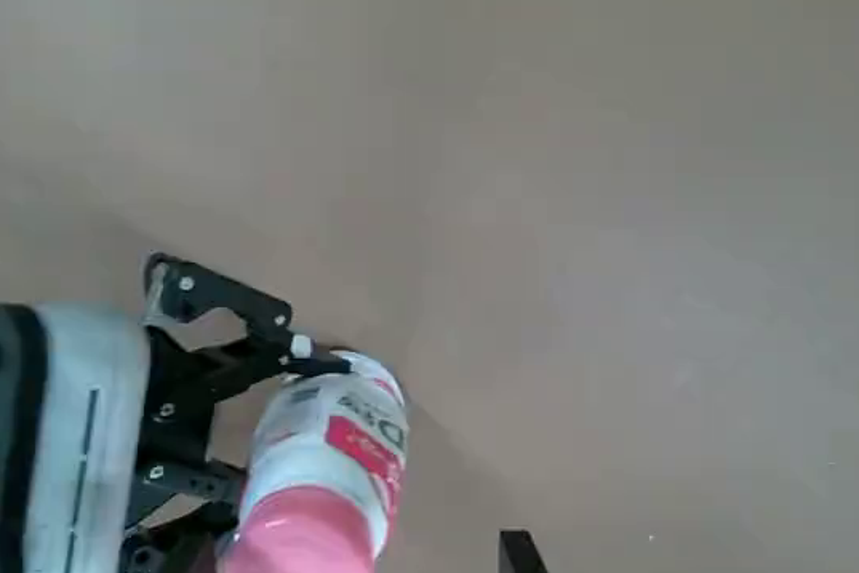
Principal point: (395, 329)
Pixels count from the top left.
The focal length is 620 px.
- Assuming camera axes x right, y forward, z up, what's the position vector of the bottle with respect to the gripper fingertips, in inches?
= -0.4, 0.0, 0.3
